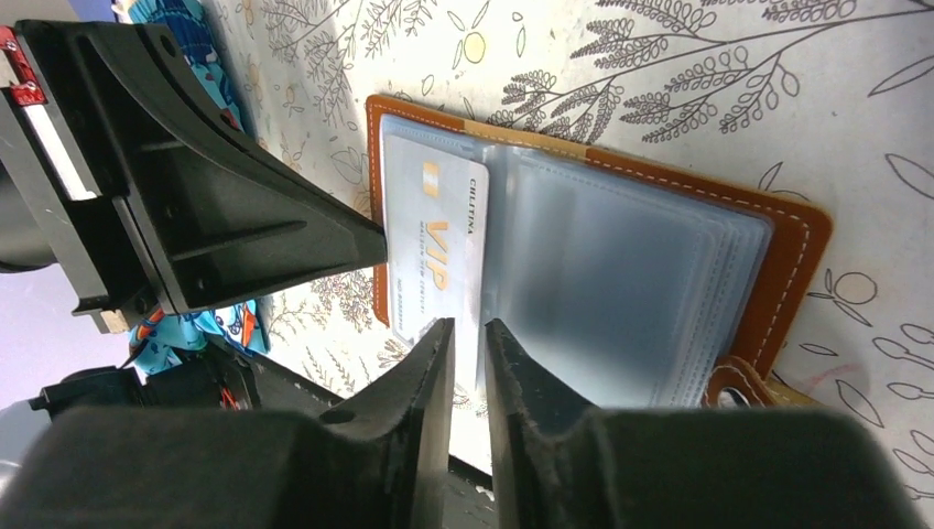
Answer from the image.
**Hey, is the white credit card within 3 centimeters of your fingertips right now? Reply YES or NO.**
NO

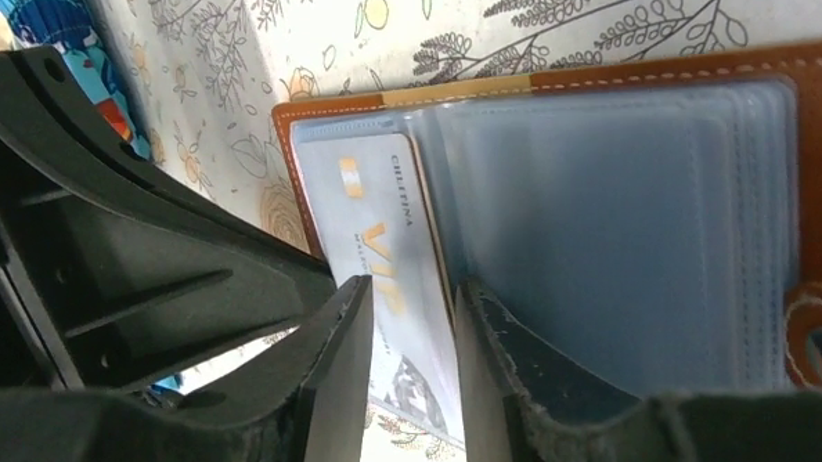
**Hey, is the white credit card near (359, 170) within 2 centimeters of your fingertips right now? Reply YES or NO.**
NO

